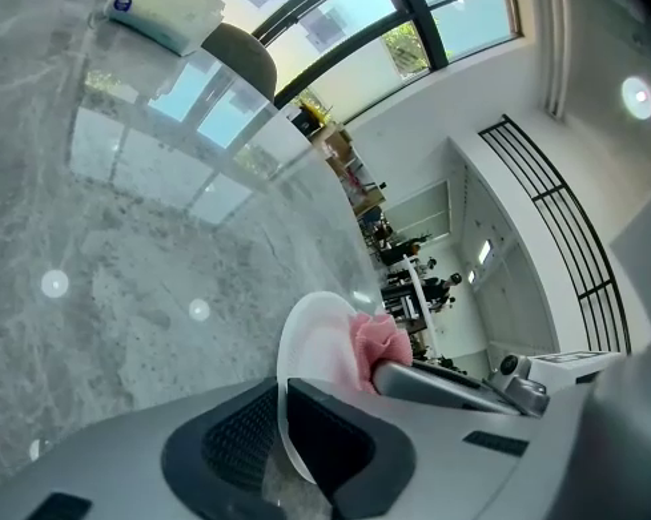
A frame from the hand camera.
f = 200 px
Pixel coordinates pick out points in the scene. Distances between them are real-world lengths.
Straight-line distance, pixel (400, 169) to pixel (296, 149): 4.19 m.
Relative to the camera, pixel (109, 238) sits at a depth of 0.06 m.
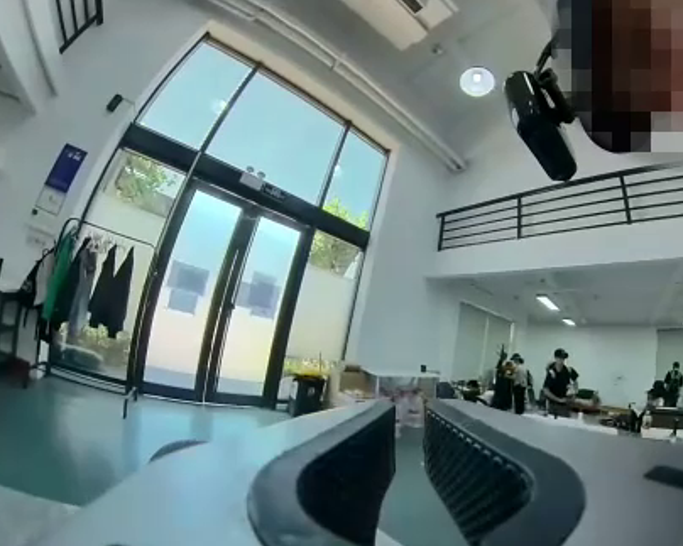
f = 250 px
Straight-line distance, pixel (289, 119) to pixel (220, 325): 2.91 m.
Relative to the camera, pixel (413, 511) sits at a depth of 1.32 m.
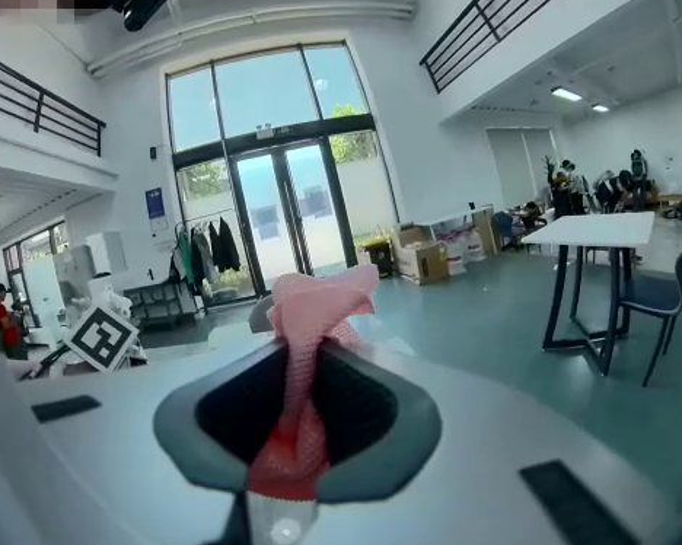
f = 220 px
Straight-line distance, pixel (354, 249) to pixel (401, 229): 0.83 m.
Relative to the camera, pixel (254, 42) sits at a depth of 2.23 m.
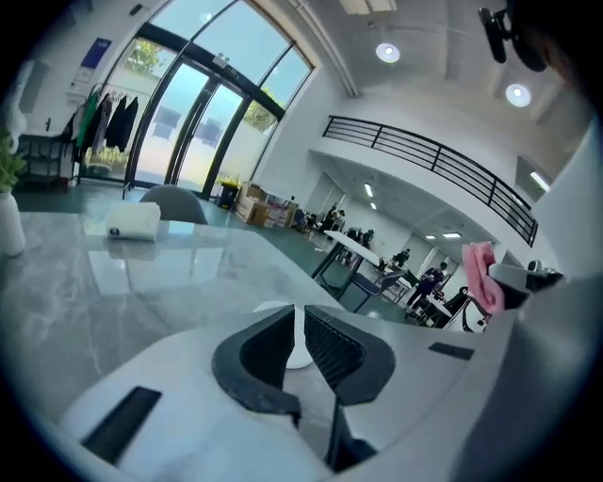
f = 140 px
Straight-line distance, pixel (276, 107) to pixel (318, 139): 1.58 m.
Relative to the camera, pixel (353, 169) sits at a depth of 4.33 m.
